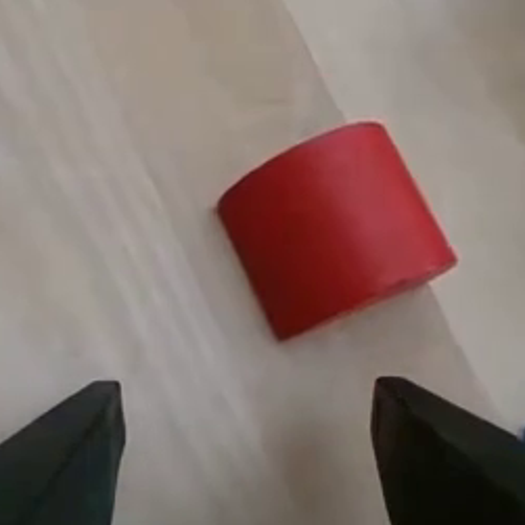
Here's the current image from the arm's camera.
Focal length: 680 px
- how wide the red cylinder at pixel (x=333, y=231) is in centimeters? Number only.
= 3.5
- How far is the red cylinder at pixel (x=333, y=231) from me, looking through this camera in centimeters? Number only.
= 11.5
